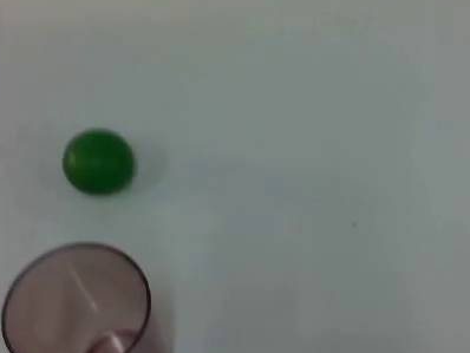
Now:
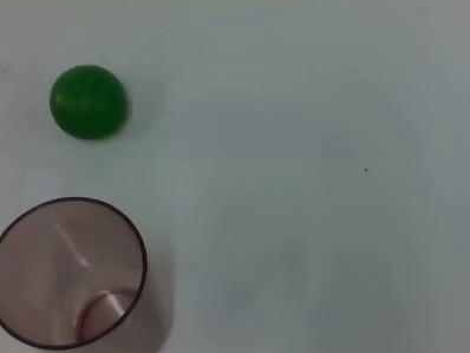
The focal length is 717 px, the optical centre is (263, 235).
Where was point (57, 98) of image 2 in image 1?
[69, 158]
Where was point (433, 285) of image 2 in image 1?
[413, 330]
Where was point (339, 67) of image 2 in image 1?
[327, 133]
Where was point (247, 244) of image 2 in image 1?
[241, 292]
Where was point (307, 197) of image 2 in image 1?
[297, 249]
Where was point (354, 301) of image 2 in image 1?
[340, 345]
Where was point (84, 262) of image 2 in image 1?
[91, 305]
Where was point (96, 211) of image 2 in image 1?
[106, 256]
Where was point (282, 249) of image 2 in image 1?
[274, 296]
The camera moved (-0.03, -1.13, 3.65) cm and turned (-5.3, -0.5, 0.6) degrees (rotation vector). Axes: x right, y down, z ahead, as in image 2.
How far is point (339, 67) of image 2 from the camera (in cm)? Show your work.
In image 1: (327, 133)
Lens distortion: small
Corrected for the turn = (327, 133) rotated by (5.3, 0.5, -0.6) degrees = (333, 63)
Parallax in x = 333 − 339 = -6 px, too small to triangulate
Depth by eye ≈ 46.5 cm
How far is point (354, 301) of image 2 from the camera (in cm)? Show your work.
In image 1: (340, 345)
Lens distortion: small
Corrected for the turn = (340, 345) rotated by (5.3, 0.5, -0.6) degrees = (346, 277)
Parallax in y = 277 − 301 = -24 px
Pixels from centre = 277 − 235 = 42 px
Depth = (focal length × move down − pixels from centre × move ahead) ÷ parallax = (717 × (-1.13) − 42 × 3.65) ÷ (-24) = (-810.21 − 153.3) ÷ (-24) = -963.51 ÷ (-24) = 40.1 cm
